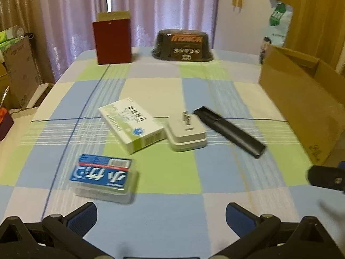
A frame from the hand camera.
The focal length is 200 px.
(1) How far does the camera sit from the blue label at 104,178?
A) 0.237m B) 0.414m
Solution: A
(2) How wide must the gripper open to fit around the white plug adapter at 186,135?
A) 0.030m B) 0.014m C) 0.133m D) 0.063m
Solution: D
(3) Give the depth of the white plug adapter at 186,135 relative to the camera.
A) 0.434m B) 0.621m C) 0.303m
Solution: C
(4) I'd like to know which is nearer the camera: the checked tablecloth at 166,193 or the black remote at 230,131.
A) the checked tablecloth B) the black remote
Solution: A
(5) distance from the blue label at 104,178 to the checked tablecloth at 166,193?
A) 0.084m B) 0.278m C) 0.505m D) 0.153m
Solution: A
